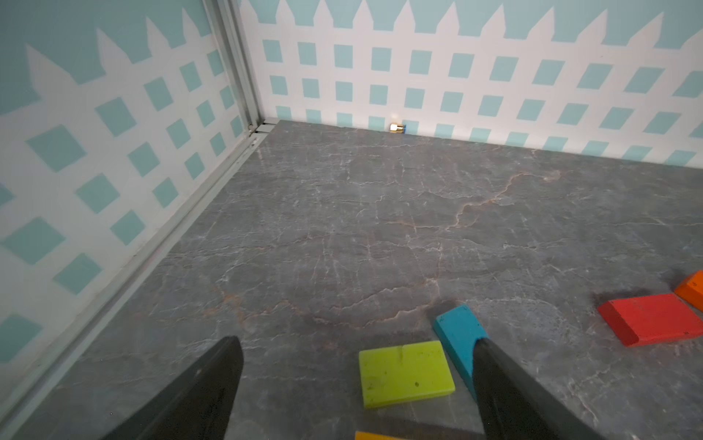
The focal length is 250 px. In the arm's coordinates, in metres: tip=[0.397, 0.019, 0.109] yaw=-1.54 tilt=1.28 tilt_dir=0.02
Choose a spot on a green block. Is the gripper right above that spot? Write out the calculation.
Green block: at (406, 373)
Going straight down, the gripper lands at: (351, 410)
Offset right in the picture ≈ 0.037 m
Offset up in the picture ≈ 0.016 m
Picture right, in the arm's axes = (cos(yaw), sin(yaw)) = (cos(-1.54), sin(-1.54)) = (0.031, -1.000)
Picture up, in the arm's axes = (-sin(yaw), cos(yaw)) = (1.000, 0.031)
Move = offset right × picture right + offset up × picture up = 0.037 × (0.031, -1.000) + 0.016 × (1.000, 0.031) = (0.017, -0.037) m
Target = tip + move = (0.397, 0.019) + (0.017, -0.037) = (0.414, -0.018) m
Distance to move = √(0.017² + (-0.037)²) = 0.041 m
Lined up (within 0.02 m)? 0.041 ≥ 0.02, so no
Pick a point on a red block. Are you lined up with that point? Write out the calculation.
Red block: at (645, 319)
Going straight down, the gripper lands at: (351, 410)
Offset right in the picture ≈ 0.229 m
Offset up in the picture ≈ 0.049 m
Picture right, in the arm's axes = (cos(yaw), sin(yaw)) = (cos(-1.54), sin(-1.54)) = (0.031, -1.000)
Picture up, in the arm's axes = (-sin(yaw), cos(yaw)) = (1.000, 0.031)
Move = offset right × picture right + offset up × picture up = 0.229 × (0.031, -1.000) + 0.049 × (1.000, 0.031) = (0.056, -0.227) m
Target = tip + move = (0.397, 0.019) + (0.056, -0.227) = (0.453, -0.208) m
Distance to move = √(0.056² + (-0.227)²) = 0.234 m
Lined up (within 0.02 m)? 0.234 ≥ 0.02, so no
